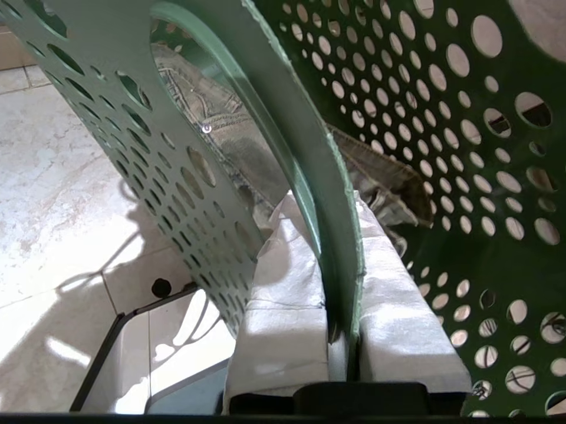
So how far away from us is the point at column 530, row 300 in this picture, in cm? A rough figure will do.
19

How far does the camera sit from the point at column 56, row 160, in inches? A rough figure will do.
26

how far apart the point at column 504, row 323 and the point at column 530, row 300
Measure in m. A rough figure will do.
0.02

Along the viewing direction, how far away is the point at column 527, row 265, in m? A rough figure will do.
0.19

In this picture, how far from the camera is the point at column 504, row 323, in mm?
200

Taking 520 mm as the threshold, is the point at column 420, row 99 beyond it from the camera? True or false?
False.

